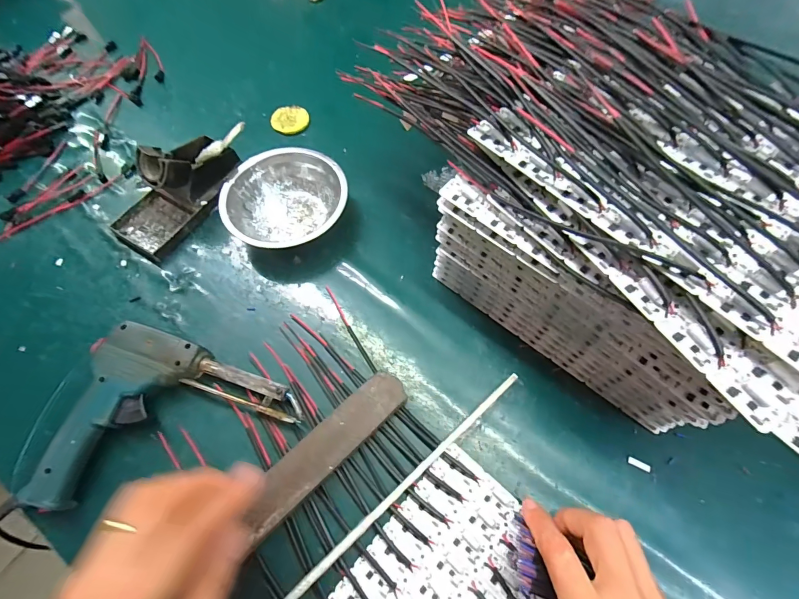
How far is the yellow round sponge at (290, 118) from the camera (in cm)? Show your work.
Edges: (269, 120), (310, 120)
True size ~ 5.3 cm
Size in the image = 310 - 269 = 41 px
Focal length ~ 370 px
Depth = focal length * true size / size in the image = 370 * 5.3 / 41 = 47.8 cm
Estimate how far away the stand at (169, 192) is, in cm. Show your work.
Edges: (206, 136), (140, 254)
True size ~ 14.6 cm
Size in the image = sqrt((206 - 140)**2 + (254 - 136)**2) = 135 px
Depth = focal length * true size / size in the image = 370 * 14.6 / 135 = 40.0 cm
